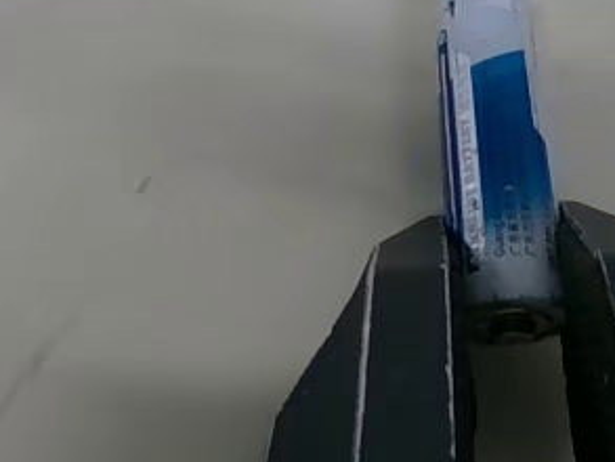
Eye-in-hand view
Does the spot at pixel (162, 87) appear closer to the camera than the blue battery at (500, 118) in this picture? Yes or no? no
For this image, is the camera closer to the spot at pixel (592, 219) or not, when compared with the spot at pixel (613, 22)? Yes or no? yes
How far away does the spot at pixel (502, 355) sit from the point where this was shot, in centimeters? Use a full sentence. The camera sees the spot at pixel (502, 355) at a depth of 9.5 centimetres.
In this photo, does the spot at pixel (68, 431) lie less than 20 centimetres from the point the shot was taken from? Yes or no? yes
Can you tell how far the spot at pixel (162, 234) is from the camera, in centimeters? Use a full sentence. The camera is separated from the spot at pixel (162, 234) by 11.2 centimetres.
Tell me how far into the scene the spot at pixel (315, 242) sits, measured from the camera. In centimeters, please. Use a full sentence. From where the picture was taken, the spot at pixel (315, 242) is about 10.8 centimetres away.
